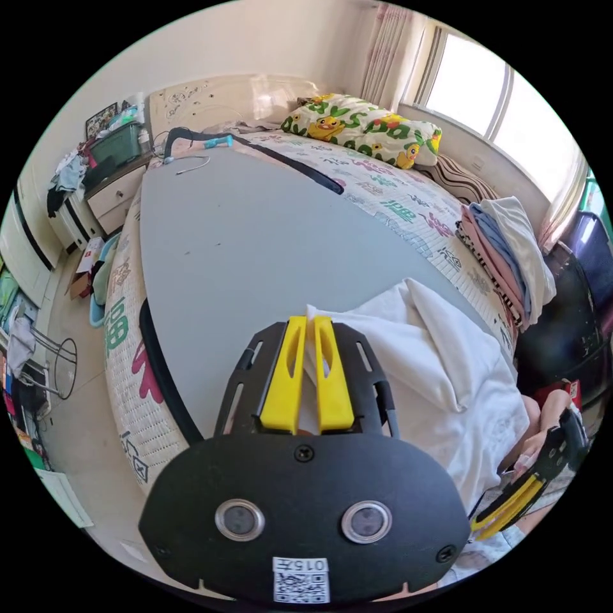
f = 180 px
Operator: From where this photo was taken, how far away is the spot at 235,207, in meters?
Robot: 0.38 m
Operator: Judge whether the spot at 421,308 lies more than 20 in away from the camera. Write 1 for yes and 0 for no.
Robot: 0
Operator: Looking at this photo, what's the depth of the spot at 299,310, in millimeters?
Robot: 253 mm
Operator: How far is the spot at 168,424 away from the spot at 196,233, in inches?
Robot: 14 in
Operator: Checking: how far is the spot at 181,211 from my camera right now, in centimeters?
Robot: 36 cm
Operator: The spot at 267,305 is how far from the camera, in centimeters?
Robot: 25 cm
